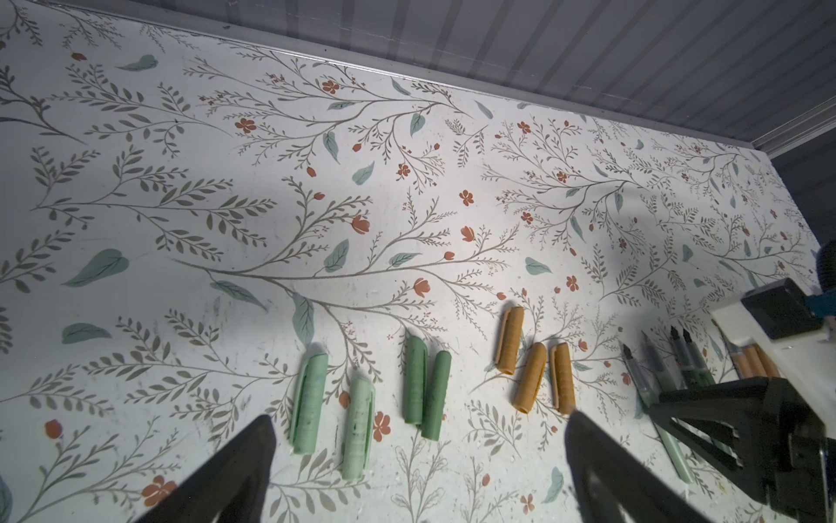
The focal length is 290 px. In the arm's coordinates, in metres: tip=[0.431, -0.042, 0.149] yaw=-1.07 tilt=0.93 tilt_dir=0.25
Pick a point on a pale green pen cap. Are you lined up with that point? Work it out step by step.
Pale green pen cap: at (315, 369)
Going straight down, the gripper lands at: (363, 414)
Error right in the picture ≈ -0.034 m
Error up in the picture ≈ 0.027 m
Picture right, in the arm's axes = (cos(yaw), sin(yaw)) = (cos(-1.07), sin(-1.07)) = (0.480, -0.877)
Picture up, in the arm's axes = (-sin(yaw), cos(yaw)) = (0.877, 0.480)
Move = error right * picture right + error up * picture up = -0.034 * (0.480, -0.877) + 0.027 * (0.877, 0.480) = (0.007, 0.043) m
Target = tip + move = (0.431, -0.042) + (0.007, 0.043) = (0.438, 0.001) m
Distance to move = sqrt(0.007^2 + 0.043^2) = 0.044 m
Lined up (within 0.02 m)? 0.044 >= 0.02, so no
